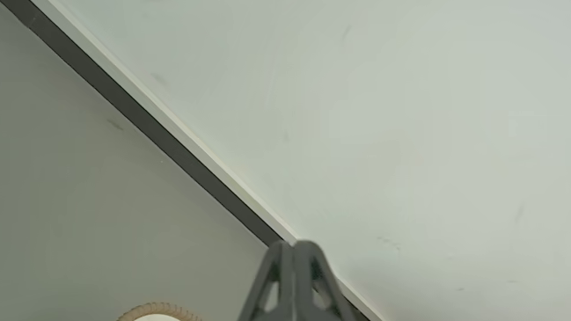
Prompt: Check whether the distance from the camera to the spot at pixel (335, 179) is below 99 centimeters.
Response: yep

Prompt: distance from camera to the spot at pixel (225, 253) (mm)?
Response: 766 millimeters from the camera.

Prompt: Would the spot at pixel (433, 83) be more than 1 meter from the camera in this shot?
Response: nope

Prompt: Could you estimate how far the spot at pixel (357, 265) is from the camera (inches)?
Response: Around 34.0 inches.

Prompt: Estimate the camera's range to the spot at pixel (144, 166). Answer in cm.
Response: It's 72.6 centimeters away.

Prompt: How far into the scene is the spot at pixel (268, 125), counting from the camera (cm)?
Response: 72.3 centimeters or so.

